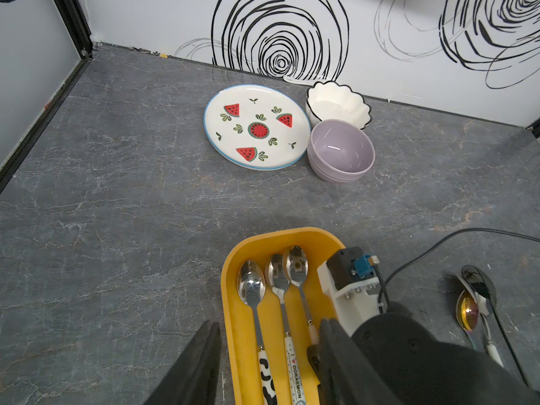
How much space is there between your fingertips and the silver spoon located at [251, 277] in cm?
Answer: Approximately 22.5 cm
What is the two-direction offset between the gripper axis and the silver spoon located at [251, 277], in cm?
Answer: Left by 2.3 cm, down by 14.5 cm
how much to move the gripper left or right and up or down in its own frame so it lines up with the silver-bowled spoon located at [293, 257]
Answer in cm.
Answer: Right by 3.3 cm, down by 12.8 cm
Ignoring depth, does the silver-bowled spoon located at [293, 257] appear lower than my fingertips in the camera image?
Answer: No
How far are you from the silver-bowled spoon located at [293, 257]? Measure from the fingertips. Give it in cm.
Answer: Approximately 22.9 cm
